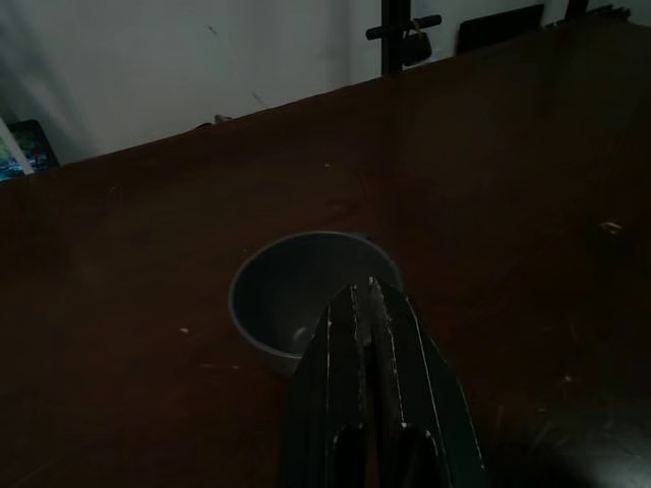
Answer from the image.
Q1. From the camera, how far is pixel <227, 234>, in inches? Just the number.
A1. 15.0

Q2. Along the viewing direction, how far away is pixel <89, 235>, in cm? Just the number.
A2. 40.0

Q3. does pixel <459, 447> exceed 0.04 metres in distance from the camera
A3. yes

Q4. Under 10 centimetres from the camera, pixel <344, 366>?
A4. yes

